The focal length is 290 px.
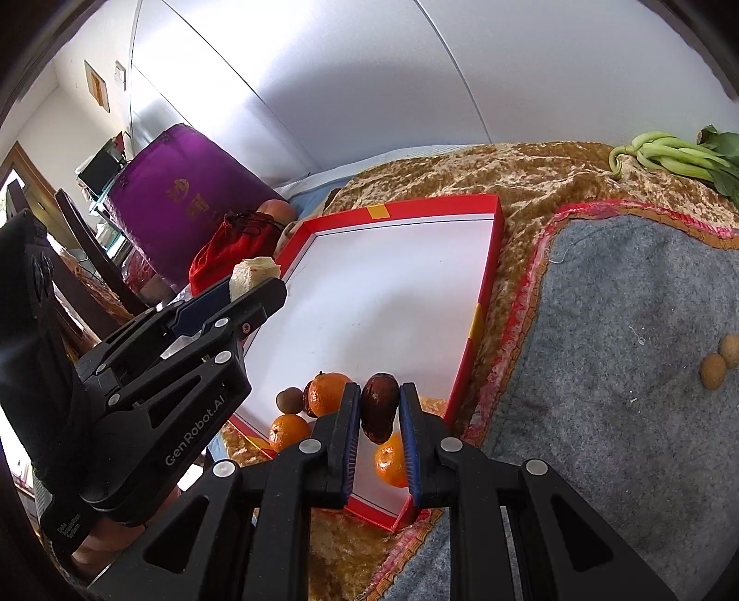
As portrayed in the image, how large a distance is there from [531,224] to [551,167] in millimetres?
97

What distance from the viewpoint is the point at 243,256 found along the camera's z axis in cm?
34.8

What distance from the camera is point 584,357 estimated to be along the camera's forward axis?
0.141m

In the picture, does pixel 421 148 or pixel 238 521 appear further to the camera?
pixel 421 148

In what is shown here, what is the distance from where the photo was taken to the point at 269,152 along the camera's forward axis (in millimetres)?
571

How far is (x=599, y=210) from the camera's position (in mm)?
162

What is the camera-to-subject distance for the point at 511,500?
6.2cm

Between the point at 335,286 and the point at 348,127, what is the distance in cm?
31.7

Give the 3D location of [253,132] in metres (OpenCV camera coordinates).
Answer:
(-0.290, -0.440, 0.521)

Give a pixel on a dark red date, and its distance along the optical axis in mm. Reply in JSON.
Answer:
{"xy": [379, 412], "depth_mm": 113}

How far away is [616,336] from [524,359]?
6.7 cm

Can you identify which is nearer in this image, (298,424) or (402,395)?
(402,395)

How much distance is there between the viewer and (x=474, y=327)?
0.165 meters

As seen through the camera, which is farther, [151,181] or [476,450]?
[151,181]

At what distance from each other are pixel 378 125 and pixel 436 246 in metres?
0.277

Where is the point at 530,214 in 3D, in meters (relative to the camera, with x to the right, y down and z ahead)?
(0.134, -0.091, 0.209)

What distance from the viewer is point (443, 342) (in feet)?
0.650

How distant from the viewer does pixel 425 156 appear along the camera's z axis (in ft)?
1.163
